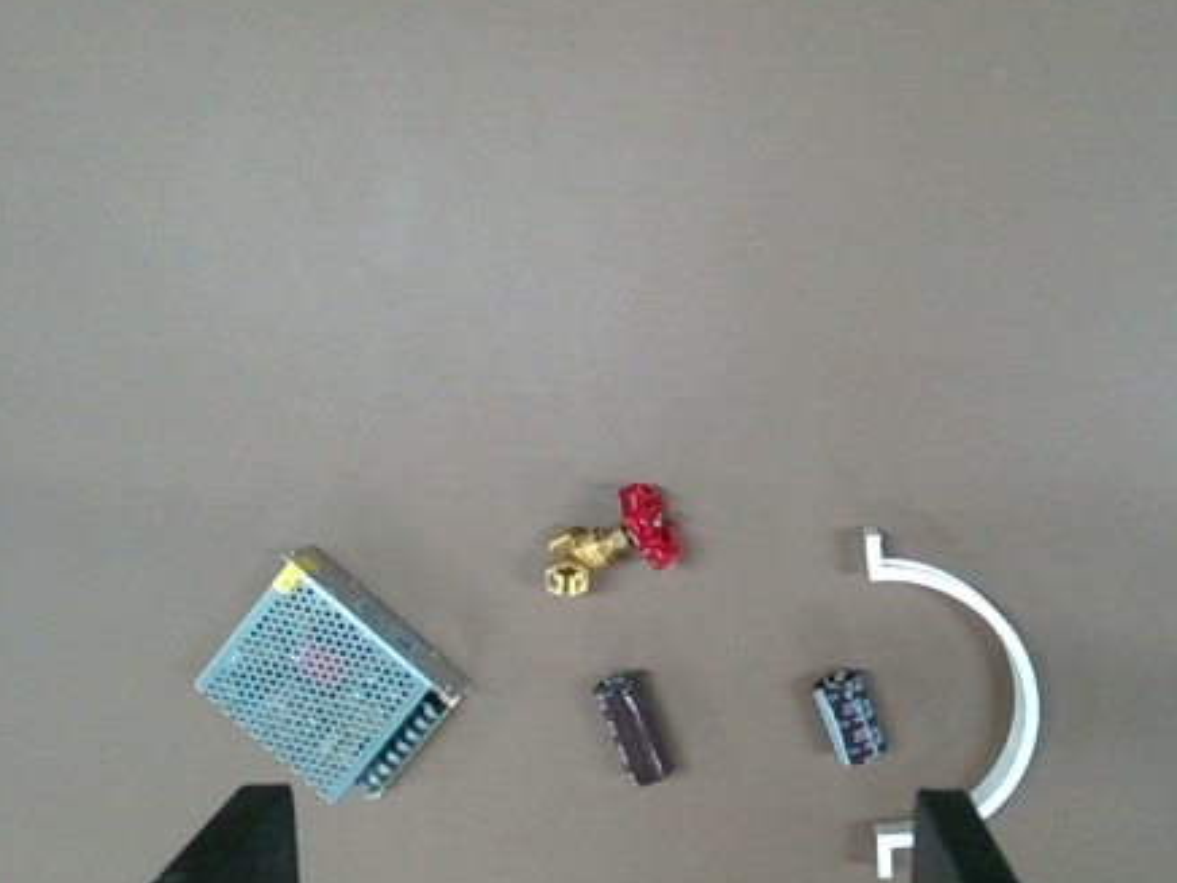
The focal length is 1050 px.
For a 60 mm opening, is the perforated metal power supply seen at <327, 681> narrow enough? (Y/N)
N

